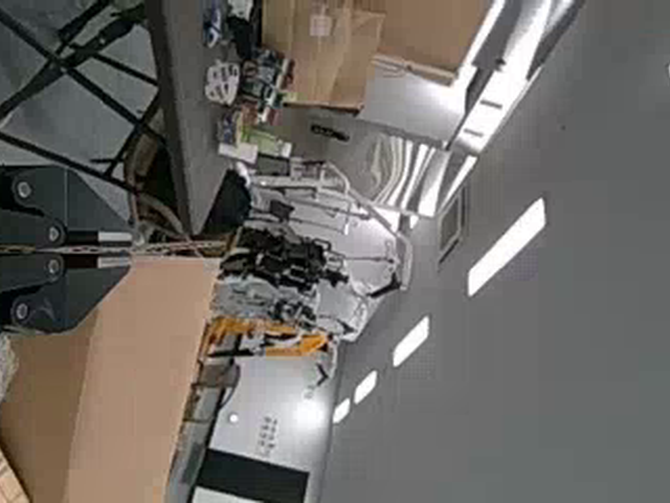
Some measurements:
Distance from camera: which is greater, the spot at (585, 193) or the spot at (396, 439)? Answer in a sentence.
Of the spot at (585, 193) and the spot at (396, 439), the more distant from the viewpoint is the spot at (396, 439).
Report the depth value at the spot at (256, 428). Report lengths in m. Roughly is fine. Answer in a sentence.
The camera's distance to the spot at (256, 428) comes out to 6.7 metres.
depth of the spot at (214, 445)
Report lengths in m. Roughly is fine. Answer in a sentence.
The spot at (214, 445) lies at roughly 6.4 metres from the camera.
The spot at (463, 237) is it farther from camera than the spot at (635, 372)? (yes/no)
yes
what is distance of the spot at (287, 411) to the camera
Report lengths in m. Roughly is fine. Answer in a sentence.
The distance between the lens and the spot at (287, 411) is 7.0 metres.
